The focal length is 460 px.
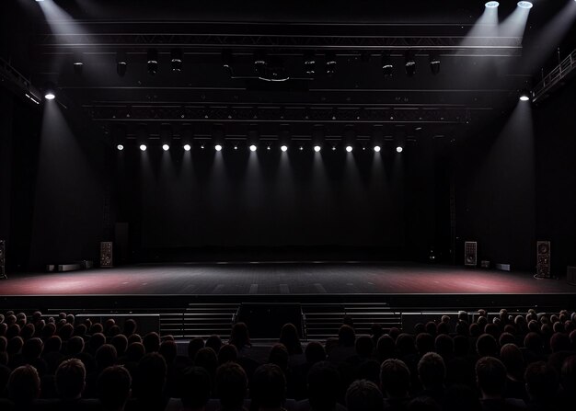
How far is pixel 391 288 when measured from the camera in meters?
11.7

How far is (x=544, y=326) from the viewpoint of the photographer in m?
5.57

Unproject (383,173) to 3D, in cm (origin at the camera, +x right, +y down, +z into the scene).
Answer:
(435, -147, 2116)

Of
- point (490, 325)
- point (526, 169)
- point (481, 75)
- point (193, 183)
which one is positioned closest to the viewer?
point (490, 325)

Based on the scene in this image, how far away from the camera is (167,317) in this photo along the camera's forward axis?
1009cm

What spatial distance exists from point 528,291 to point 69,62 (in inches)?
509

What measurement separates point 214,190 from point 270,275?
6.97 metres

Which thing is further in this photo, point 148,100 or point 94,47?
point 148,100

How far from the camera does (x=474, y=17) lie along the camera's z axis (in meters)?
9.77

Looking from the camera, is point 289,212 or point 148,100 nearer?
point 148,100

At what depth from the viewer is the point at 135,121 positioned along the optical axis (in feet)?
54.7

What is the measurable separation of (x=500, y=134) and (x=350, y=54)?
8.66 metres

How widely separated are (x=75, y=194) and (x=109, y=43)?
8.49m

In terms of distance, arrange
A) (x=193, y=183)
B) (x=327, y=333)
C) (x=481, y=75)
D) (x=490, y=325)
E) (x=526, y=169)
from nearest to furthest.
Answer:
(x=490, y=325) < (x=327, y=333) < (x=481, y=75) < (x=526, y=169) < (x=193, y=183)

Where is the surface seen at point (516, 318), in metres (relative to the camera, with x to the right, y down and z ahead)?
(3.32, 1.65, 6.73)

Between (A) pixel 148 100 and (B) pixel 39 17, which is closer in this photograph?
(B) pixel 39 17

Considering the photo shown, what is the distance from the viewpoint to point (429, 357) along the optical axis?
11.2 ft

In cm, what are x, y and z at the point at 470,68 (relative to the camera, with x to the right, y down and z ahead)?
(503, -378, 1274)

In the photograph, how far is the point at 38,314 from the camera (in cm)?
679

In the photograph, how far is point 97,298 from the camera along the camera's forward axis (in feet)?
33.5

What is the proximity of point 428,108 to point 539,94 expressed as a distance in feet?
11.4

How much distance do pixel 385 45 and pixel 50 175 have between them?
40.3ft

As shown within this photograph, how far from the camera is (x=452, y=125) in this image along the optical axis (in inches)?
682
